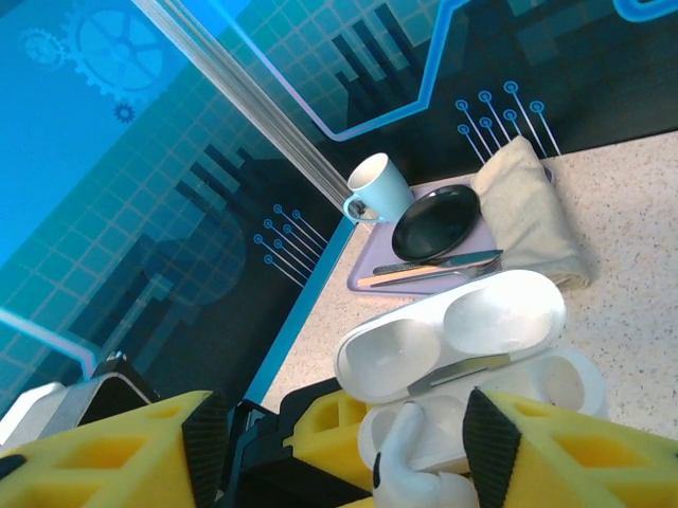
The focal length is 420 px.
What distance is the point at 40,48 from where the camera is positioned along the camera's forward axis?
572mm

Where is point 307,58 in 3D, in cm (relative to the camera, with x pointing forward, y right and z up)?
(64.9, -5.1, 31.4)

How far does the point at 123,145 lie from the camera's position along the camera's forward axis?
2.084 feet

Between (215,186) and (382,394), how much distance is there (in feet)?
2.227

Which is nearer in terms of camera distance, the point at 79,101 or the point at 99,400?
the point at 99,400

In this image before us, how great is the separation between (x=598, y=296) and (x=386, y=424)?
400mm

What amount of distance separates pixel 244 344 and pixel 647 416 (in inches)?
23.38

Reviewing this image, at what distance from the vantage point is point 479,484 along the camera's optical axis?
86mm

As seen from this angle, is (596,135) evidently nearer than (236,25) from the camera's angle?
Yes

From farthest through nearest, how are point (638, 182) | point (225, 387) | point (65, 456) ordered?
point (225, 387) → point (638, 182) → point (65, 456)

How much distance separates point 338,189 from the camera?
872 mm

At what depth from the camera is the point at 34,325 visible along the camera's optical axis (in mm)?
555

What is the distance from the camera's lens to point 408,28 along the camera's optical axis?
532mm

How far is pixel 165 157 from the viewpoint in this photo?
676 mm

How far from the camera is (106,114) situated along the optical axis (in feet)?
2.040

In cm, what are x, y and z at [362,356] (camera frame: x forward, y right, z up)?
(11.2, 0.6, -2.6)

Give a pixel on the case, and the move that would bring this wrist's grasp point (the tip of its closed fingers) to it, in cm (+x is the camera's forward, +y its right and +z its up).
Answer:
(455, 339), offset (1.1, 2.7, 1.4)

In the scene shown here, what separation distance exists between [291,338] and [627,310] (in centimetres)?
51.6
